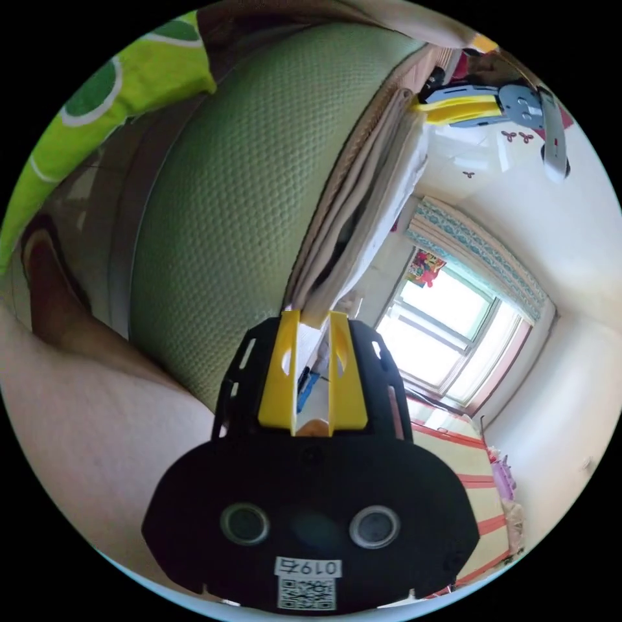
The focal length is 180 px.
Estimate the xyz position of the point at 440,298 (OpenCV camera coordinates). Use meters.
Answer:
(1.969, -0.292, 2.439)

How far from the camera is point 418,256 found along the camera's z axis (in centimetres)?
224.7

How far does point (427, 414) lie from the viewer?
234.6 centimetres

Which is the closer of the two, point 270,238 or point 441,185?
point 270,238

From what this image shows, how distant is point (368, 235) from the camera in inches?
9.62

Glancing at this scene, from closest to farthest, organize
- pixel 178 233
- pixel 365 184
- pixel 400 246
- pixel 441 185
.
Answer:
pixel 178 233, pixel 365 184, pixel 441 185, pixel 400 246

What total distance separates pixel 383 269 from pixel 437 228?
3.024ft

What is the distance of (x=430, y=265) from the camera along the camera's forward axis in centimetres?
227.2

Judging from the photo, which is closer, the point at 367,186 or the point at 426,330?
the point at 367,186

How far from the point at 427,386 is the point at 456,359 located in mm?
721

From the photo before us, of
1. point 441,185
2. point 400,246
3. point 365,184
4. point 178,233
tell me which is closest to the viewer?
point 178,233

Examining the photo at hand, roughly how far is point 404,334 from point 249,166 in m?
3.07

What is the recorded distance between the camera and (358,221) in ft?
0.81

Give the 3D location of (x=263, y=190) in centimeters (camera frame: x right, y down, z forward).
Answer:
(-5.5, -13.5, 16.2)

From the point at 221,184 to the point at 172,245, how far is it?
0.296 ft

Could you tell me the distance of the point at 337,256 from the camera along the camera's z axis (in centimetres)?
26.3

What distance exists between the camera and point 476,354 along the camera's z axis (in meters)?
2.42

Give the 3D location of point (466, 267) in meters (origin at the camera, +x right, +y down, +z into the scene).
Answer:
(2.098, -0.688, 1.952)

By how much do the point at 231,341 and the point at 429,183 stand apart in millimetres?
2529

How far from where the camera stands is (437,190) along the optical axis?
1.60 m

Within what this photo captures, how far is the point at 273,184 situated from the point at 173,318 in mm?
210

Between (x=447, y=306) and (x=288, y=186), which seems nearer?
(x=288, y=186)

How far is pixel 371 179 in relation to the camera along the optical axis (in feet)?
0.75
